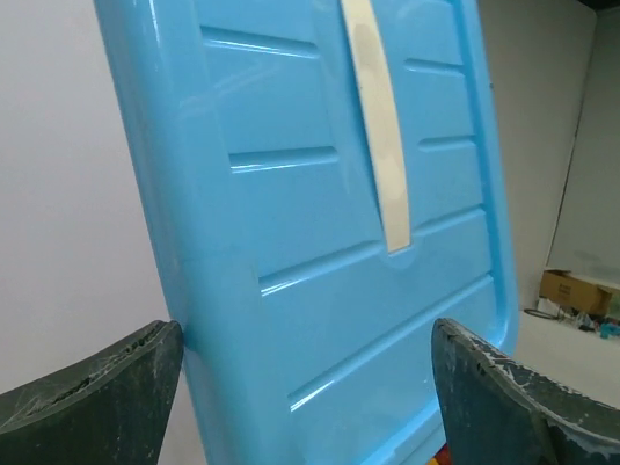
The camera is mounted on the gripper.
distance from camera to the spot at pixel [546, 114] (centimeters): 293.8
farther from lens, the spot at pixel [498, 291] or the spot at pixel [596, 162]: spot at pixel [596, 162]
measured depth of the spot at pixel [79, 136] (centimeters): 72.0
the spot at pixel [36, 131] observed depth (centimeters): 69.1
